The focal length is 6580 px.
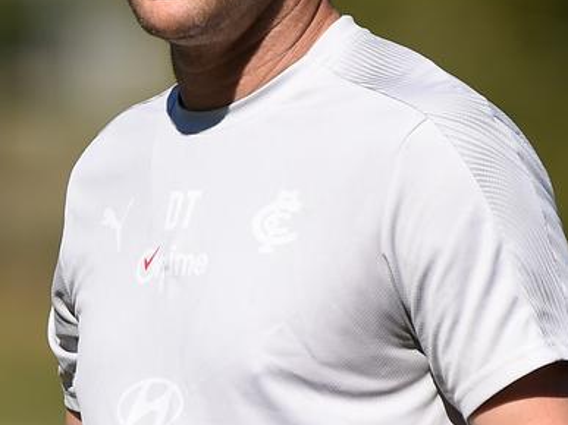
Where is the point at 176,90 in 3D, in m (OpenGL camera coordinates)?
(-0.15, 0.17, -9.01)

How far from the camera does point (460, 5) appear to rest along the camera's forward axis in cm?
4605

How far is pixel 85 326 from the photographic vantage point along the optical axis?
29.1 feet

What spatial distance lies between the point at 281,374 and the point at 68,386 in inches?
51.5

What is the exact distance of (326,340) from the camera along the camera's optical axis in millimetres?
8157

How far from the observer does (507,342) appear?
785 cm

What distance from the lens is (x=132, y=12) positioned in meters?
8.55

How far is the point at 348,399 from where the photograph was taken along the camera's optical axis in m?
8.22

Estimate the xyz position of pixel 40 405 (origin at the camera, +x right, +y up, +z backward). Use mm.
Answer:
(-2295, -1819, -62003)

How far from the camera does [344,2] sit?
45294mm

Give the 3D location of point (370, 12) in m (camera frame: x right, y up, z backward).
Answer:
(0.60, 1.38, -45.33)

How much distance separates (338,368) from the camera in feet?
26.8

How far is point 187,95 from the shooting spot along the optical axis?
29.1ft
